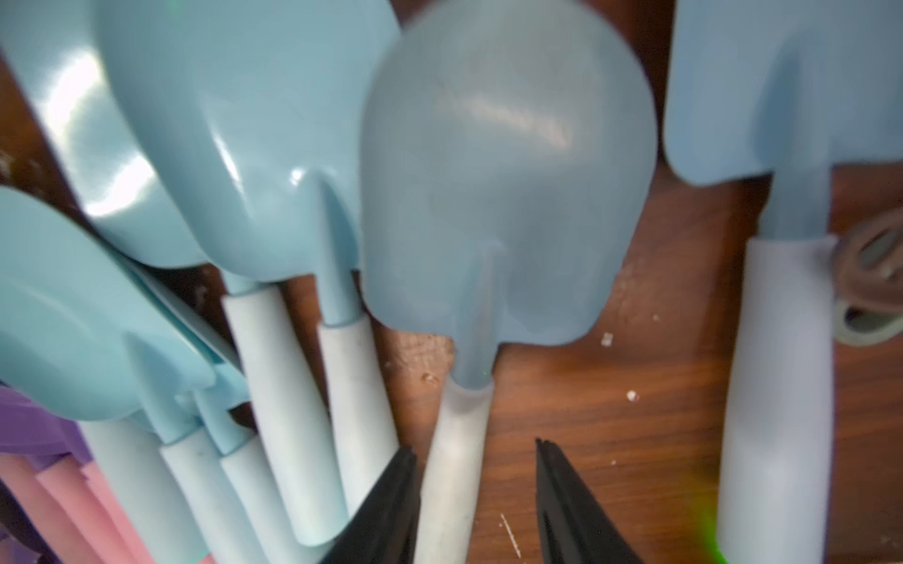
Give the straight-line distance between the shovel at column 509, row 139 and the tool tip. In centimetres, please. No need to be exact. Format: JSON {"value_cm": 9}
